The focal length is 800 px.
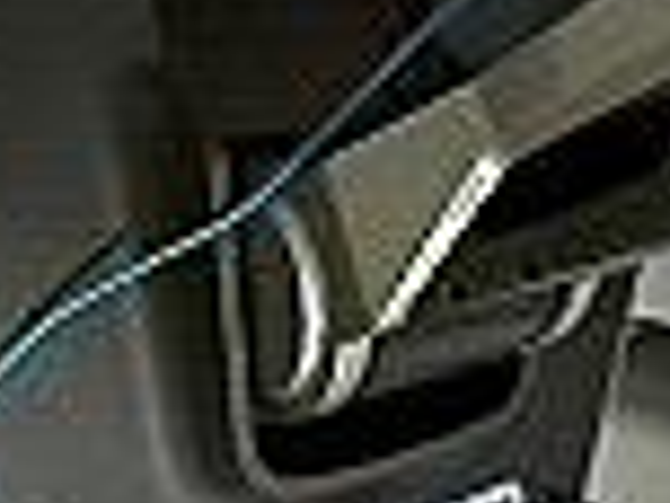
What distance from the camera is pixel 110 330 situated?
36.9cm

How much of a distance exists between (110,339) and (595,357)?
367 millimetres

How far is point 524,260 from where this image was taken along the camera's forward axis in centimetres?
40.3

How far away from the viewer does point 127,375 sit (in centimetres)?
37.5

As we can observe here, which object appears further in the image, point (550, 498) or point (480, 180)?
point (550, 498)

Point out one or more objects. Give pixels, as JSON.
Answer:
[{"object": "thin blue cable", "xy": [110, 286]}]

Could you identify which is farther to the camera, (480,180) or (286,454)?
(286,454)

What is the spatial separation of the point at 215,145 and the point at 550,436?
13.13 inches

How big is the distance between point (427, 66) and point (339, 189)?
181 mm

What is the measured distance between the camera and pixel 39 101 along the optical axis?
14.09 inches

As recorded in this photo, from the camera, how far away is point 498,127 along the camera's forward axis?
319 mm

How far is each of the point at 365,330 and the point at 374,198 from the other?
0.194ft

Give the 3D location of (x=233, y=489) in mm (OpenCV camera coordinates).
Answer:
(-52, 121, 401)

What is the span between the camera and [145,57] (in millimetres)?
388

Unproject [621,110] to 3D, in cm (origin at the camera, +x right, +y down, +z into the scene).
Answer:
(8.6, -4.4, 27.0)

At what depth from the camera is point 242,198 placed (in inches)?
14.48

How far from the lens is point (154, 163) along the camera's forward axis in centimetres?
38.1

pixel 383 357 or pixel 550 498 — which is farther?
pixel 550 498
